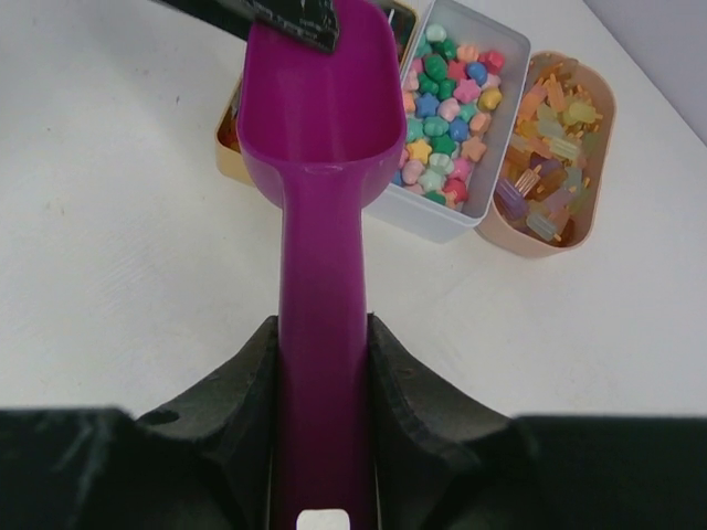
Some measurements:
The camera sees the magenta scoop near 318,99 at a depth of 17.3 centimetres.
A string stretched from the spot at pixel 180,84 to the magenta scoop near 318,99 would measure 28.3 centimetres.
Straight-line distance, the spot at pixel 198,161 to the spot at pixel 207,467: 37.7 centimetres.
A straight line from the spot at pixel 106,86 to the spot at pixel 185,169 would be 9.6 centimetres long.
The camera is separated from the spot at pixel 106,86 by 38.6 centimetres.
